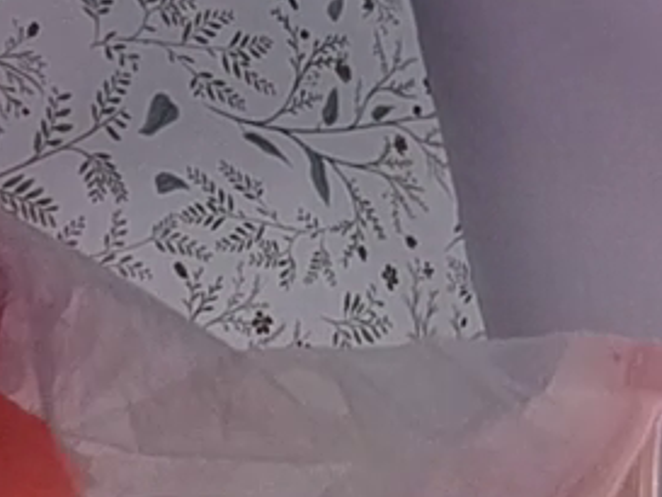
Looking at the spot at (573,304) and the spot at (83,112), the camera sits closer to the spot at (83,112).
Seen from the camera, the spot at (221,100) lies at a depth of 49 centimetres.
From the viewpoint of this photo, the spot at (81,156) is 41 centimetres away.
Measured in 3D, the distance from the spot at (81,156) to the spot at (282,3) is 20 centimetres.
